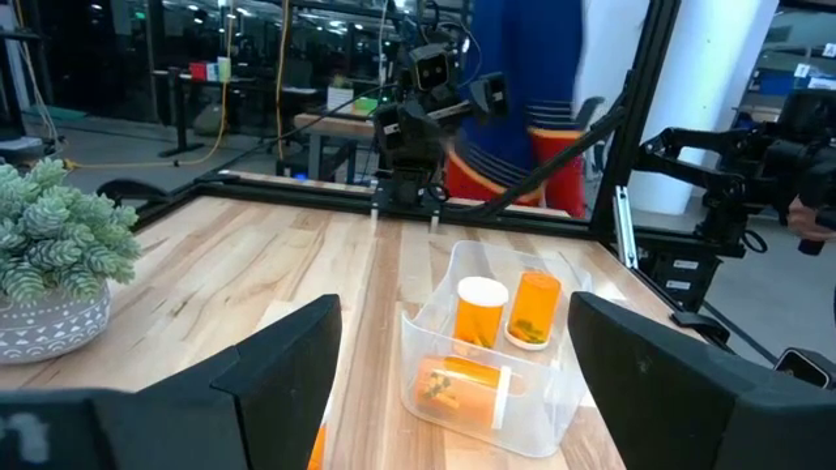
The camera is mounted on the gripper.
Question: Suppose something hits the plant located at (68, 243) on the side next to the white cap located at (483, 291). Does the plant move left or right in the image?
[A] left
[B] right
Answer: A

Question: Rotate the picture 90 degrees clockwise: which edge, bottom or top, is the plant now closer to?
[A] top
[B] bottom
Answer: A

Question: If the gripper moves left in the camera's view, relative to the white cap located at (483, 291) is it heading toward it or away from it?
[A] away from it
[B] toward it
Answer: A

